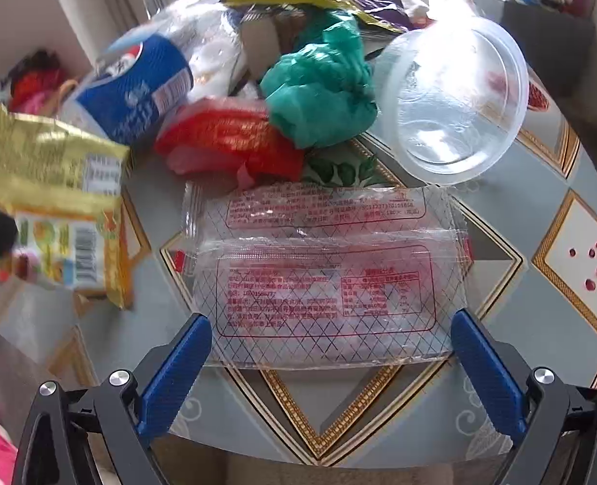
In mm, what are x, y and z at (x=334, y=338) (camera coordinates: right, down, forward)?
(14, 39, 117)

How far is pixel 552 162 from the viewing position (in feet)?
0.45

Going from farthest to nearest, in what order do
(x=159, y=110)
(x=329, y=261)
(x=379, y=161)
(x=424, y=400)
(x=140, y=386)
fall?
(x=159, y=110), (x=379, y=161), (x=329, y=261), (x=424, y=400), (x=140, y=386)

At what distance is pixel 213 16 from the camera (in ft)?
1.10

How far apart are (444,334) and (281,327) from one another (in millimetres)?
69

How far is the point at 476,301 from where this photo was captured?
11.2cm

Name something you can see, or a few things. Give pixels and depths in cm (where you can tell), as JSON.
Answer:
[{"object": "red wrapper", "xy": [231, 140], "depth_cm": 14.6}, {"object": "crumpled green bag", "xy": [323, 92], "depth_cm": 12.3}, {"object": "clear cup", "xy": [458, 97]}, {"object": "clear red-printed wrapper", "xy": [332, 281]}]

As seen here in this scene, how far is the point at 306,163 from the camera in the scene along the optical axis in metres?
0.16

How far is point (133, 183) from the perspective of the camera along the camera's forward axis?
18.5 centimetres

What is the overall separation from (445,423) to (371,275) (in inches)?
2.86

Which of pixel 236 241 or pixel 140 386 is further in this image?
pixel 236 241

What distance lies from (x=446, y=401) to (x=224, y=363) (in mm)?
95

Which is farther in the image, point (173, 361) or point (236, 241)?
point (236, 241)

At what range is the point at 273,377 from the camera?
114 mm

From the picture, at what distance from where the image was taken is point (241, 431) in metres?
0.11

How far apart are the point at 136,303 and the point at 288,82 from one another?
5.31 inches

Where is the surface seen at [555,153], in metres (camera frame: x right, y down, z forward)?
(0.172, -0.060, 0.139)

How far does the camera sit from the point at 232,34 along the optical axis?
0.28 metres
